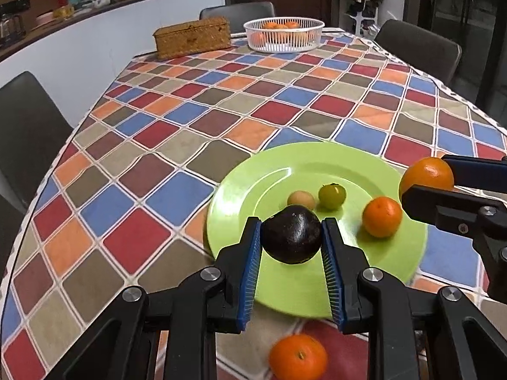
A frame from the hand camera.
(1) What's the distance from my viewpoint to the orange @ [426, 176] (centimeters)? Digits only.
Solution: 13.1
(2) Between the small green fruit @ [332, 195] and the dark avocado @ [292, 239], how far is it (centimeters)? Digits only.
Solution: 15.8
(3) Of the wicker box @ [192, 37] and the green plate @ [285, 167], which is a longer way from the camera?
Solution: wicker box
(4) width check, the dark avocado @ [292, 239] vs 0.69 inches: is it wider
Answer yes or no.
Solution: Yes.
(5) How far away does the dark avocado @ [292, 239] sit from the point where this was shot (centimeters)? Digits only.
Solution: 10.9
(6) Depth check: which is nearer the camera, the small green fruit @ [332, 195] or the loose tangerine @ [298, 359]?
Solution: loose tangerine
